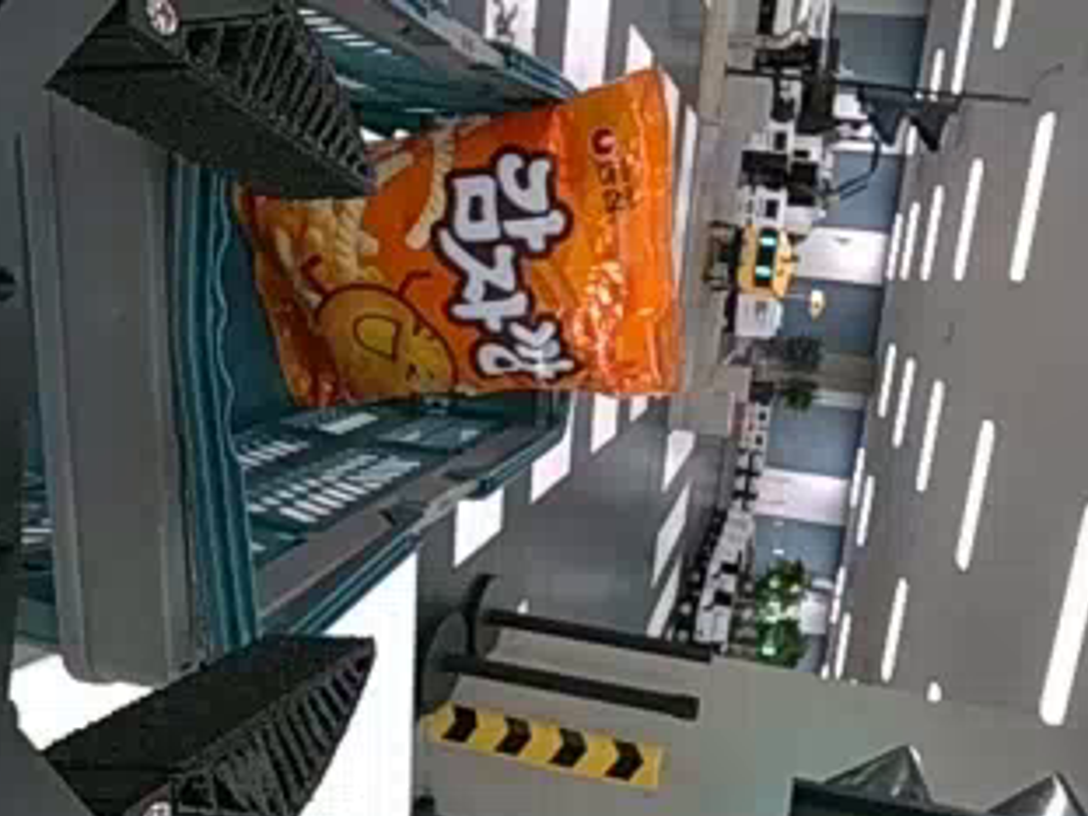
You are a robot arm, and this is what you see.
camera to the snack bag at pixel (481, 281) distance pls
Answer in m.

I'd estimate 0.381 meters.

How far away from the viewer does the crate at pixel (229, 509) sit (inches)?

The camera is 7.5 inches from the crate at pixel (229, 509).

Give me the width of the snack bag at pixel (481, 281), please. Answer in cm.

Around 13.7 centimeters across.

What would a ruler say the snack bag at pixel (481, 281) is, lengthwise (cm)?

Best guess, 22.0 centimeters.

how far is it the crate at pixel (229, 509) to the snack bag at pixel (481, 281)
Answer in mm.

That's roughly 211 millimeters.

